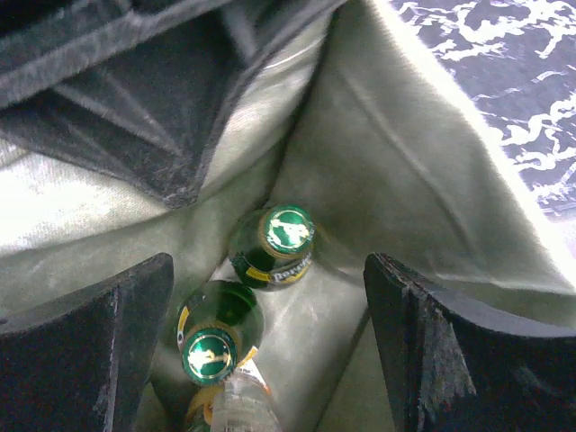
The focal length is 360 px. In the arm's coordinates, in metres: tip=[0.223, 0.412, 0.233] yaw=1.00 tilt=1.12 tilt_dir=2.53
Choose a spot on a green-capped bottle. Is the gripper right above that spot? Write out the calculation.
Green-capped bottle: at (273, 240)
Where the gripper would land: (260, 274)
Gap right in the image ≈ 0.003 m
Gap up in the image ≈ 0.012 m
Image right, in the arm's axes = (cos(yaw), sin(yaw)) = (cos(1.00), sin(1.00)) = (0.540, 0.841)
Image up, in the arm's axes = (-sin(yaw), cos(yaw)) = (-0.841, 0.540)
Move = gap right × image right + gap up × image up = 0.003 × (0.540, 0.841) + 0.012 × (-0.841, 0.540) = (-0.008, 0.009) m
Target = tip + move = (0.223, 0.412) + (-0.008, 0.009) = (0.215, 0.421) m
Length of the move = √((-0.008)² + 0.009²) = 0.012 m
Lined up (within 0.02 m)? 0.012 < 0.02, so yes
